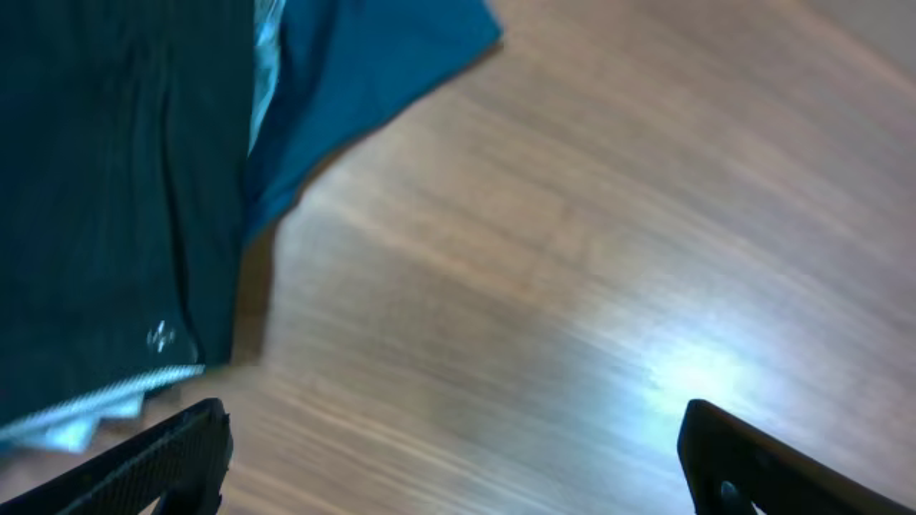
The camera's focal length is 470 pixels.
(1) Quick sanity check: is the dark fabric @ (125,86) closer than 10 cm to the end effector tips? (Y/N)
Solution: N.
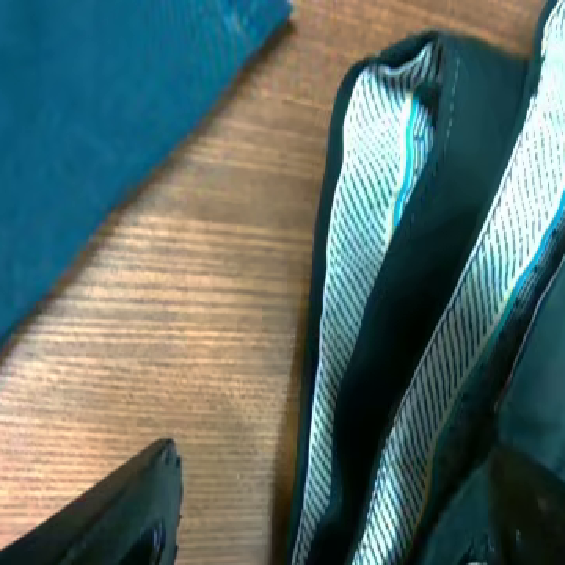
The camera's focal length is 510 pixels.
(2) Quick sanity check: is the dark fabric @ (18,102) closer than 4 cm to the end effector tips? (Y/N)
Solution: N.
